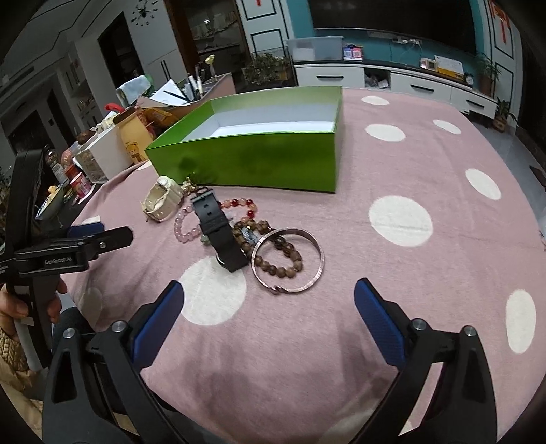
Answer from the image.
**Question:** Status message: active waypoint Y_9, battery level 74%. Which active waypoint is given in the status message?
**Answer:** The active waypoint is Y_9.

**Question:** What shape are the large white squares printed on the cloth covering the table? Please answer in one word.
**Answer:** Circles

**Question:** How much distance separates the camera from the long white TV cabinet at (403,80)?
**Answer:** Roughly 46.4 in.

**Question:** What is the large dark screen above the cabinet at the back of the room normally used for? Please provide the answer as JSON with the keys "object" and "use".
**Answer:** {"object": "television", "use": "watching programmes and videos"}

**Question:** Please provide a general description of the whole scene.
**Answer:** The photo shows an indoor room with a table covered by a cloth with large pale dots, on which an open box and several pieces of jewellery rest. Dark gripper jaws reach in from the bottom edge, and a person's hand is partly visible at the left beside a black device. A low cabinet, a large screen and some potted plants can be seen in the background.

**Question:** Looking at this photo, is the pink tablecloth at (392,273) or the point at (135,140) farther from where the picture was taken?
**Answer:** The point at (135,140).

